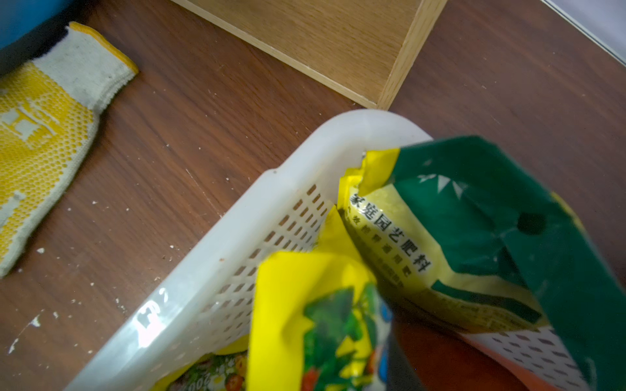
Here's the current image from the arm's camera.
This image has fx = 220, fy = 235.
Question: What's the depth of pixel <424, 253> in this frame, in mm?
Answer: Roughly 97mm.

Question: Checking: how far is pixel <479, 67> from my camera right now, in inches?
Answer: Approximately 10.0in.

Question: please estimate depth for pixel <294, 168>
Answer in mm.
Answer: Estimated at 105mm.

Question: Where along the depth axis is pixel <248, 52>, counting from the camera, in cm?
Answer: About 23.5cm from the camera.

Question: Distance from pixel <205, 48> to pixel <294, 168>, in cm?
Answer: Roughly 21.5cm.

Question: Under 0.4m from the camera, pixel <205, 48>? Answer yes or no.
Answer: Yes

